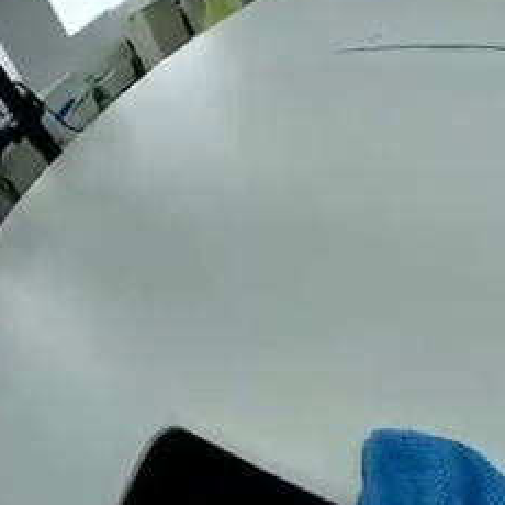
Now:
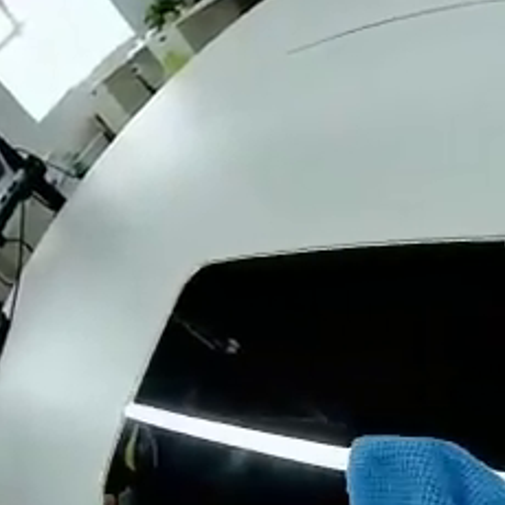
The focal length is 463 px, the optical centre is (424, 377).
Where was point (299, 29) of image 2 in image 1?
[360, 20]
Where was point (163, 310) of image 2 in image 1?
[120, 463]
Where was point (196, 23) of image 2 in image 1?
out of view
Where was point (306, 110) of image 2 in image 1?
[353, 170]
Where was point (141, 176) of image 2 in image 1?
[129, 177]
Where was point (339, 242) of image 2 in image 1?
hidden
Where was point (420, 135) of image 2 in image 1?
out of view
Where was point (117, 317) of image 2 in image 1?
[64, 422]
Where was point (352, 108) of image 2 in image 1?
[422, 199]
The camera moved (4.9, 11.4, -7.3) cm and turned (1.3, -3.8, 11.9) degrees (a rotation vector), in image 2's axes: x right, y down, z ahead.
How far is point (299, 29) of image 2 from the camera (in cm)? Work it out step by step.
Same point in image 1: (360, 20)
Lens distortion: too large to triangulate
Depth by eye ≈ 50.4 cm
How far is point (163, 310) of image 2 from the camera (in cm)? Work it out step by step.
Same point in image 1: (120, 463)
Lens distortion: too large to triangulate
Depth by eye ≈ 25.9 cm
